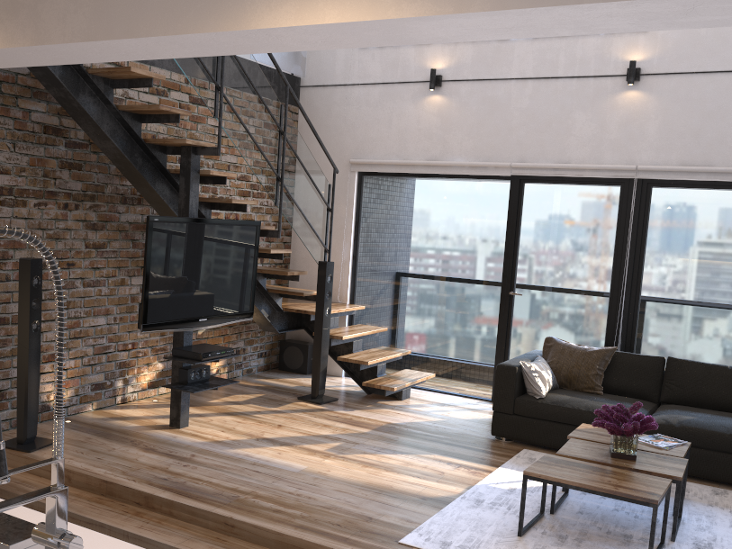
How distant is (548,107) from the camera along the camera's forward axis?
22.8 ft

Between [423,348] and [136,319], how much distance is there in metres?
2.74

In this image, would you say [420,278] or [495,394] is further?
[420,278]

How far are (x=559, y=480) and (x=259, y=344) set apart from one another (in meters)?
4.37

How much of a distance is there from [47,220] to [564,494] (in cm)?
384

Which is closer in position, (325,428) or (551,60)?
(325,428)

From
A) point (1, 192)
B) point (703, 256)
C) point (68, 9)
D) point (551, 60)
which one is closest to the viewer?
point (68, 9)

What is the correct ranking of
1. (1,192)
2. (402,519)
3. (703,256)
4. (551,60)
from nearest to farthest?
(402,519) → (1,192) → (703,256) → (551,60)

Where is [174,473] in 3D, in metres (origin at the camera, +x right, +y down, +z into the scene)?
(-1.14, 1.19, 4.67)

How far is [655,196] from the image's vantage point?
6632mm

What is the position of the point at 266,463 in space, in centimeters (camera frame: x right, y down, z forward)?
(-63, 120, 499)

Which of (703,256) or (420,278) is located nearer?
(703,256)

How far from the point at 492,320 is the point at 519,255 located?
25.2 inches

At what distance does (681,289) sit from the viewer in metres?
6.56

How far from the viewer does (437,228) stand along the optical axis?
296 inches

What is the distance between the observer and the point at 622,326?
265 inches

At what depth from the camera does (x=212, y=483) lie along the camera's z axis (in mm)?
4551

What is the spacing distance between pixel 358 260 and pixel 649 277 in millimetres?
2708

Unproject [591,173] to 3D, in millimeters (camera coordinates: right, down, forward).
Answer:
(1870, -839, 6770)

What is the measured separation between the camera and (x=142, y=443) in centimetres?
524

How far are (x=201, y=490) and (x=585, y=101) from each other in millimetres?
4498

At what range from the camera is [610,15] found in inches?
96.0

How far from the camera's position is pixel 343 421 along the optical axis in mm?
6193
